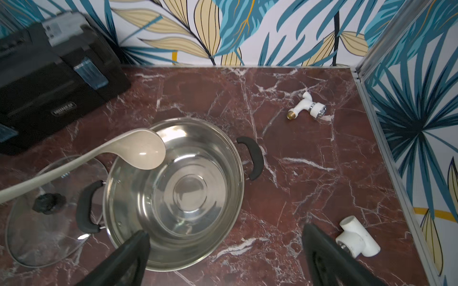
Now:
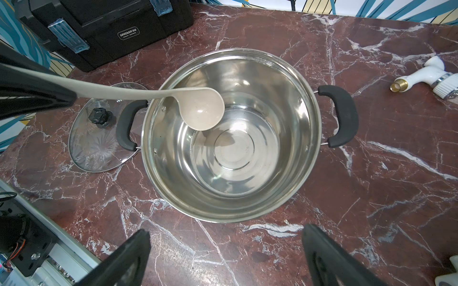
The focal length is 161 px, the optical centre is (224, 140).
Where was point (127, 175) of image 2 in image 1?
[90, 252]
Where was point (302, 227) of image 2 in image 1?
[254, 238]
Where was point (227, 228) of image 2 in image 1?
[199, 265]
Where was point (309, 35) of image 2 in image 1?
[229, 85]
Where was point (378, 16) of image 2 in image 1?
[271, 64]
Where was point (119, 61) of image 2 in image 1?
[56, 135]
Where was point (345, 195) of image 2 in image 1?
[276, 203]
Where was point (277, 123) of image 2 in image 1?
[218, 163]
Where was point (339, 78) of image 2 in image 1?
[256, 115]
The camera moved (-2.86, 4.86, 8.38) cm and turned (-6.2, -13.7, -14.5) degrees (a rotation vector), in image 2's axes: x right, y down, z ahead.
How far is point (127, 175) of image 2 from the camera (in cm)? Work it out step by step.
Same point in image 1: (90, 252)
Lens distortion: small, but non-square pixels can throw off triangulation
Depth ≈ 36.4 cm
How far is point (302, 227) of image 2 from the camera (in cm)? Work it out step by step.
Same point in image 1: (254, 238)
Lens distortion: small, but non-square pixels can throw off triangulation
Depth ≈ 27.2 cm
